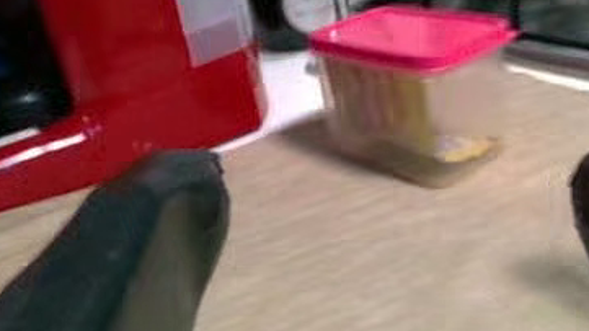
How wide should I open the fingers to get around the pink-lidded container at (411, 80)? Roughly is fine.
Edge to edge, the pink-lidded container at (411, 80) spans 89 mm.
